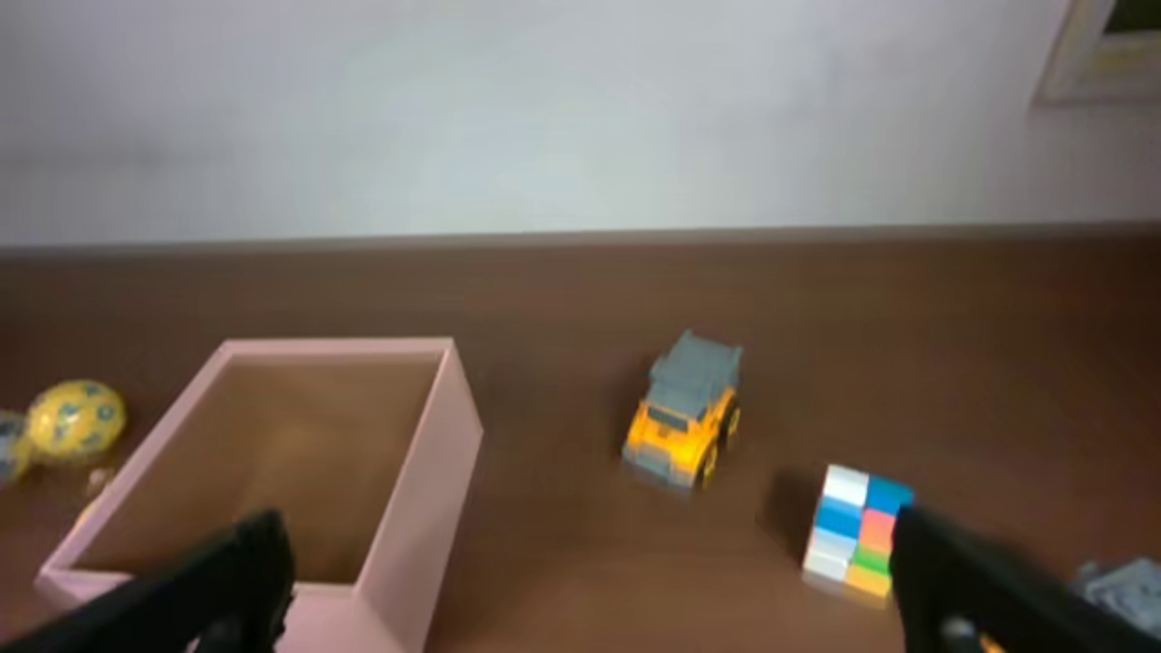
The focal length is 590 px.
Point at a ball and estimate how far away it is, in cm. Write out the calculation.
Position in the image: (78, 409)
Endpoints: (76, 381), (76, 459)
Span in pixels = 459 - 381 = 78 px
Real span ~ 6.6 cm
Distance from the camera = focal length * real span / span in pixels = 590 * 6.6 / 78 = 49.9 cm
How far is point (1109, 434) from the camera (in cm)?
42.7
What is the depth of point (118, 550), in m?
0.353
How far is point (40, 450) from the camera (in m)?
0.484
